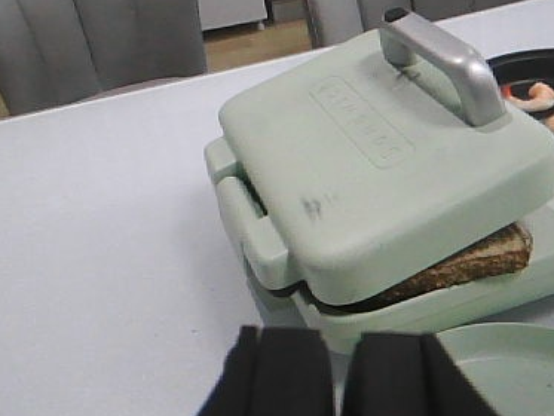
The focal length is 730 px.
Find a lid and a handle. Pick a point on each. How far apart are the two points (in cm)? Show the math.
Lid: pixel (355, 176), depth ~ 43.6 cm
Handle: pixel (409, 34), depth ~ 47.8 cm
Offset in the image plane ~ 10.1 cm
Depth offset = 47.8 - 43.6 = 4.2 cm
Total distance = sqrt(offset in the image plane**2 + depth offset**2) = sqrt(10.1**2 + 4.2**2) = 10.9 cm
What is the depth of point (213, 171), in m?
0.525
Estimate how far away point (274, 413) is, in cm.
8.9
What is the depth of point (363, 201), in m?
0.415
